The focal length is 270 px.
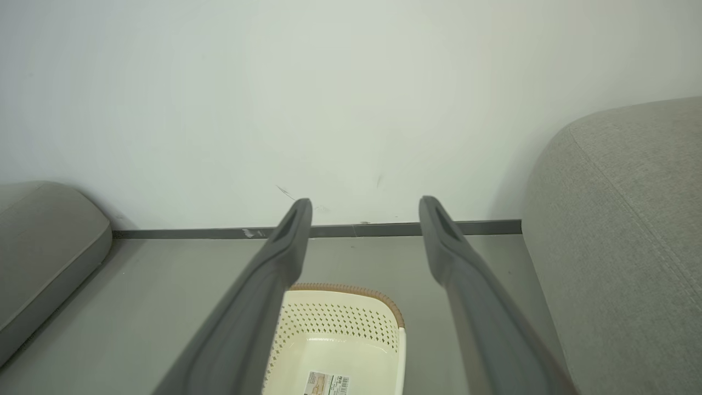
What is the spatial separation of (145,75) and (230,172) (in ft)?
0.872

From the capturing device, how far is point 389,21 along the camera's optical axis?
0.410 metres

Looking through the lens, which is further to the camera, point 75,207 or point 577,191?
point 75,207

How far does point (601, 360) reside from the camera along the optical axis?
0.250m

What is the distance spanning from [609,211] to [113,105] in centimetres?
93.5

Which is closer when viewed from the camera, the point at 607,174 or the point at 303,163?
the point at 607,174

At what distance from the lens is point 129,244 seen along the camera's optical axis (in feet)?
3.319

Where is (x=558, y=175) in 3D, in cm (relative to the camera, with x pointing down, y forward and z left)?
(-2.4, 36.5, -28.2)

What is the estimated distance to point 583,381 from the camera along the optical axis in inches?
11.10

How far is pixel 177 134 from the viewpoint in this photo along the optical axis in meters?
0.652

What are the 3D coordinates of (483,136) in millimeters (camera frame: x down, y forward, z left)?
(-101, 490, -241)

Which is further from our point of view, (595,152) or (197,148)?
(197,148)

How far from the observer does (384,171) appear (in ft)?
1.933

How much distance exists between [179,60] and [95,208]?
738 millimetres

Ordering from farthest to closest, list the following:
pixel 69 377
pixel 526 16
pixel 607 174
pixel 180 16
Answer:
pixel 69 377 → pixel 180 16 → pixel 526 16 → pixel 607 174

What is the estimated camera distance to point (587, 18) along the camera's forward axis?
352mm

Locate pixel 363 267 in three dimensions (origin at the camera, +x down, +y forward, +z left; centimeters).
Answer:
(18.0, 66.4, -3.3)

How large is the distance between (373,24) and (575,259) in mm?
415

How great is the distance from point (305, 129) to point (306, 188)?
16.1 cm

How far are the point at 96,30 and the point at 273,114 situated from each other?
38.2cm

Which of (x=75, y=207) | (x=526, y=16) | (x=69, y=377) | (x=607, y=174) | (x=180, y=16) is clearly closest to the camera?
(x=607, y=174)

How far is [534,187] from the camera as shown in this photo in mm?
439

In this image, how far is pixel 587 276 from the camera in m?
0.282
